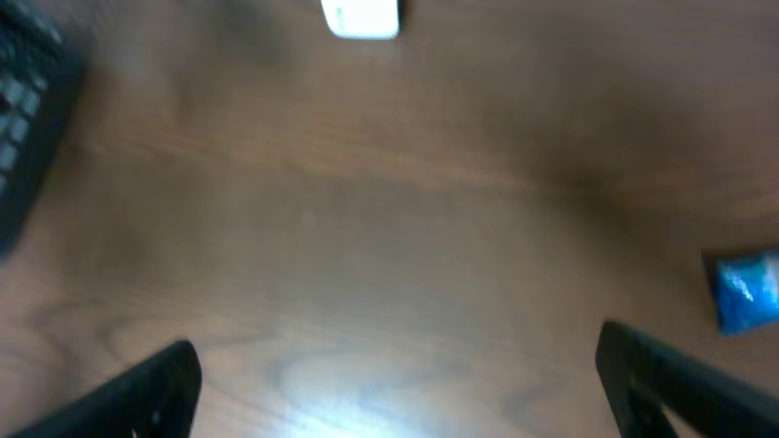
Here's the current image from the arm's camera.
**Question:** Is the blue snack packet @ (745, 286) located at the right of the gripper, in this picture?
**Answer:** Yes.

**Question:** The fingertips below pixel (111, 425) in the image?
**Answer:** No.

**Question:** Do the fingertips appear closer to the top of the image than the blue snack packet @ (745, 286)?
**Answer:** No.

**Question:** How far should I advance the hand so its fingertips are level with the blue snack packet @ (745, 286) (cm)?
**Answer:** 20.6

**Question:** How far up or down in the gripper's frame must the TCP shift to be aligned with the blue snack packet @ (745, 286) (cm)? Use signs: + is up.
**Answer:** -11.9

